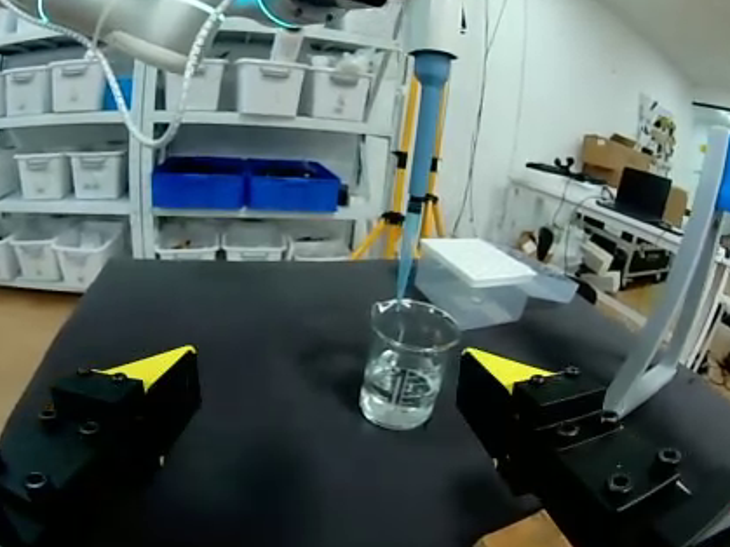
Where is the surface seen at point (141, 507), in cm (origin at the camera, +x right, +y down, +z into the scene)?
(-12.4, 14.5, 15.5)

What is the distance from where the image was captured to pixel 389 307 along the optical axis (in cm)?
27.1

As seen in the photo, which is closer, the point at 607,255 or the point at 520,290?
the point at 520,290

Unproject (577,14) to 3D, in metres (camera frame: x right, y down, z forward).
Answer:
(1.971, -2.162, 2.239)

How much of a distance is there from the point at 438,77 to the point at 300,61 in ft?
5.83

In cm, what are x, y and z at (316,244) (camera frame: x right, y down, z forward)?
(-26.3, -15.5, 197.0)

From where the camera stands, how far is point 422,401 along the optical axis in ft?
0.82

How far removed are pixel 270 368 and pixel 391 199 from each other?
1535 millimetres

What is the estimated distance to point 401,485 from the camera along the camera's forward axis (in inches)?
8.41

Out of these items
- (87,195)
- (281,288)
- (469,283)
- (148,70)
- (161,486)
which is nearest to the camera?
(161,486)

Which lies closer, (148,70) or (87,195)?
(148,70)

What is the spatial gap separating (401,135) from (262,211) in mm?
738

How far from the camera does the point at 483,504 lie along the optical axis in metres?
0.20

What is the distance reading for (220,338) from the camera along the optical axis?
33.3cm

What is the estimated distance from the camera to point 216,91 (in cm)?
134.5

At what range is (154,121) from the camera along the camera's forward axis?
127.6 centimetres

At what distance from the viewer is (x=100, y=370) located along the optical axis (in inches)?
9.66

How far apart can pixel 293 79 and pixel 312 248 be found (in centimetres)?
90.4

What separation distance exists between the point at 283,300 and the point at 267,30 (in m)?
1.38

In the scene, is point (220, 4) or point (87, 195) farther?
point (87, 195)

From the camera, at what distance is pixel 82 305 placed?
0.32m

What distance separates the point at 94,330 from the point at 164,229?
5.365 ft

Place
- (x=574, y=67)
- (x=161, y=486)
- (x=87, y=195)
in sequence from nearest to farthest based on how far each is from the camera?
(x=161, y=486)
(x=87, y=195)
(x=574, y=67)
